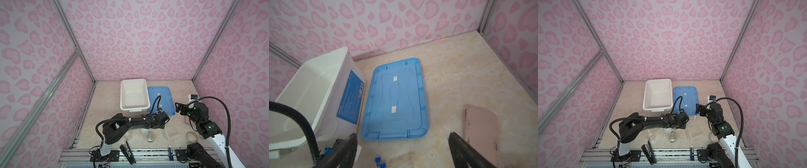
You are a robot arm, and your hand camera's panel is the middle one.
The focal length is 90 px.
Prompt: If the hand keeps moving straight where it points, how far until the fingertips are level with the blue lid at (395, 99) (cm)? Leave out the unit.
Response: 25.5

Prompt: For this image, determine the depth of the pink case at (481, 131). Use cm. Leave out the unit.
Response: 23.5

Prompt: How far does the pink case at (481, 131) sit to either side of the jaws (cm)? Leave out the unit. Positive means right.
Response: +19.9

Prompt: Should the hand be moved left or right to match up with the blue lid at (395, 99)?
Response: left

